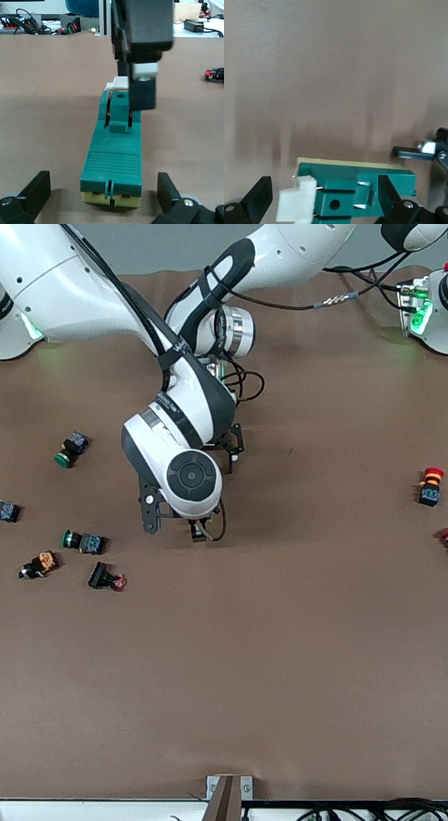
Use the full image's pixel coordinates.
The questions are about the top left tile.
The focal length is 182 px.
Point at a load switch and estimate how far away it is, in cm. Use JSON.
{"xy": [115, 154], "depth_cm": 14.3}
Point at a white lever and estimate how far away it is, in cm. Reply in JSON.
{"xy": [116, 83], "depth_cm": 20.6}
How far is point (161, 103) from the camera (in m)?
0.27
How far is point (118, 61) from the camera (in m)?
0.23
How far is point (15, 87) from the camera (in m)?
0.31
